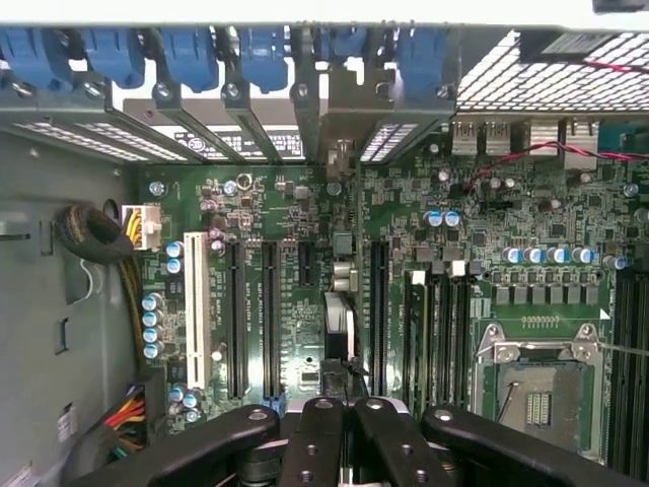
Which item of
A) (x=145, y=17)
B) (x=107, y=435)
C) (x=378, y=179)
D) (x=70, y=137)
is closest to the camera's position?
(x=145, y=17)

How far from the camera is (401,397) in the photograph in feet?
0.760

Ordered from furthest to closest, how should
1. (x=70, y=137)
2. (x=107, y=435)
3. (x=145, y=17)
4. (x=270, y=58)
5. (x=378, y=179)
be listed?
(x=378, y=179)
(x=107, y=435)
(x=70, y=137)
(x=270, y=58)
(x=145, y=17)

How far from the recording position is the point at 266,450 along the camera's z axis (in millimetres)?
95

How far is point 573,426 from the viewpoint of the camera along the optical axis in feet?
0.768

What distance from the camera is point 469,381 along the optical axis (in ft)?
0.763

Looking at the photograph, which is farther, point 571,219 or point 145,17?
point 571,219

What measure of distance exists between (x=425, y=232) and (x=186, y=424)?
17.8 centimetres

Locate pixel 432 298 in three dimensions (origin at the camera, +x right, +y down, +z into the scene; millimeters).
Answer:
(62, 29, 227)

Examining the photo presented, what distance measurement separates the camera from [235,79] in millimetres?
112

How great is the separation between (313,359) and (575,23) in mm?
197

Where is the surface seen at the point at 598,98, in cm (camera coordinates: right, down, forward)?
(11.8, -6.4, 16.9)

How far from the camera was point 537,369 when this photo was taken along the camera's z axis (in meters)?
0.232

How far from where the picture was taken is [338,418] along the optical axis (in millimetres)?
102

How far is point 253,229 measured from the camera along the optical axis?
0.745ft

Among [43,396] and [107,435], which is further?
[107,435]

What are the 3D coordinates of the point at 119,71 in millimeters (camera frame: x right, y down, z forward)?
(-55, -48, 107)

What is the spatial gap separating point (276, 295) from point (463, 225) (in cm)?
11.4

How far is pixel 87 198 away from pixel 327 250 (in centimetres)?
12.3

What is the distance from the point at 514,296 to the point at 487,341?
0.030m

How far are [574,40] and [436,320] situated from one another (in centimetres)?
16.9

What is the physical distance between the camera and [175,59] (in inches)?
4.03

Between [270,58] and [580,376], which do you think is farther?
[580,376]
